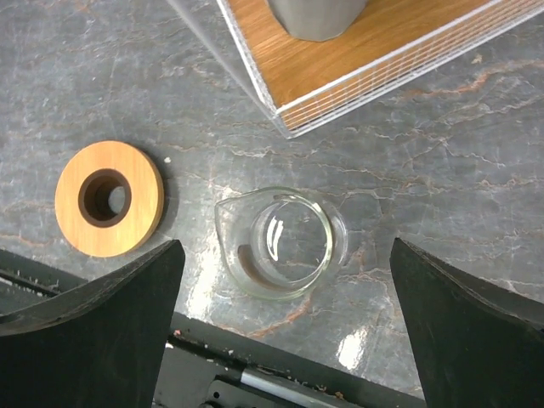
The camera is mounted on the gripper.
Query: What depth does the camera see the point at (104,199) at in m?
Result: approx. 0.407 metres
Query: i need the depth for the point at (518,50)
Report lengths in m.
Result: approx. 0.326 metres
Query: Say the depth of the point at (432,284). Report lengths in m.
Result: approx. 0.105 metres
